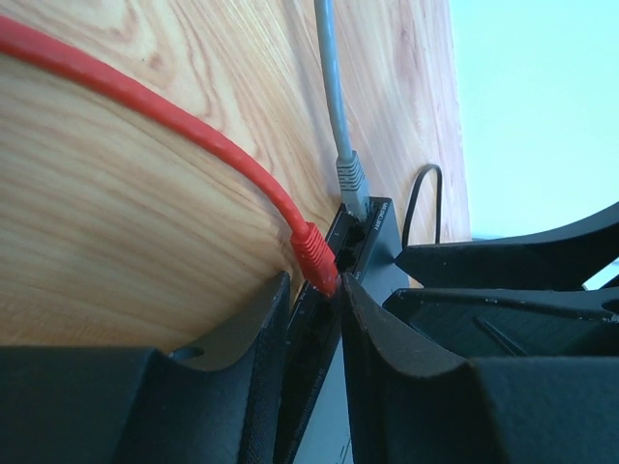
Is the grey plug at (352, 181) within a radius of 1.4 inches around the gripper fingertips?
Nope.

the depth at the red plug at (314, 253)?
5.6 inches.

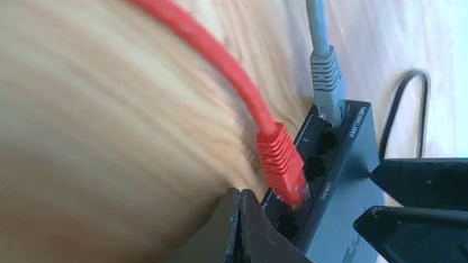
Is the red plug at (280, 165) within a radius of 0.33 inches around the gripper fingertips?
Nope.

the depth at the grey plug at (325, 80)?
6.7 inches.

